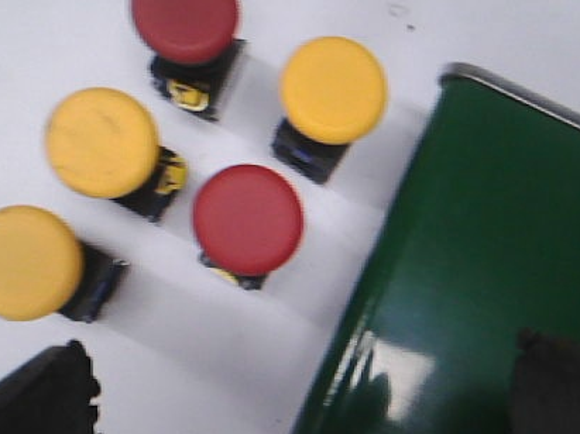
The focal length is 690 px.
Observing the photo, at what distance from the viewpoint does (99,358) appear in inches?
11.73

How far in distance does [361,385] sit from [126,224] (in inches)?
5.22

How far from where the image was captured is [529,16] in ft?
1.07

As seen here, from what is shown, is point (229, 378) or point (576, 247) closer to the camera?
point (576, 247)

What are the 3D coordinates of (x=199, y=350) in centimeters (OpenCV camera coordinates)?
(-3.9, 5.8, 30.0)

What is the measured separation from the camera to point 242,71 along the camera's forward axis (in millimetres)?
317

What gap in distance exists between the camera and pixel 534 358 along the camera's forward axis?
11.4 centimetres

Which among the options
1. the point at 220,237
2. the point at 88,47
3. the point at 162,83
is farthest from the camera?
the point at 88,47

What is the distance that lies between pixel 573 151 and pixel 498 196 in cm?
3.2

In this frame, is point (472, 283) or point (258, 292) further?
point (258, 292)

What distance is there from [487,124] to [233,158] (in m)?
0.12

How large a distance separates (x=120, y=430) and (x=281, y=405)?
6.9 centimetres

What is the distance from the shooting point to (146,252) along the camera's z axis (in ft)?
1.00

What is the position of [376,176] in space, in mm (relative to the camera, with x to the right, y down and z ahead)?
(39, -18, 313)

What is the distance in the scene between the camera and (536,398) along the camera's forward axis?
11.1 centimetres

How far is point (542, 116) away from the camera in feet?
0.81

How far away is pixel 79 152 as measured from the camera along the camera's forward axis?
233mm

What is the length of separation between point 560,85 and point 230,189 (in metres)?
0.18

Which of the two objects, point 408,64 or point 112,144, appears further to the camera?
point 408,64

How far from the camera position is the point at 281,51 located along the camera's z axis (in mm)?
320

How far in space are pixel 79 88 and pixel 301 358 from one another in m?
0.16

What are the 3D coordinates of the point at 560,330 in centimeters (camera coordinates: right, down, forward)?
(9.4, 3.9, 23.9)

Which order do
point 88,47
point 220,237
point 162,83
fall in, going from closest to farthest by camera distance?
point 220,237, point 162,83, point 88,47
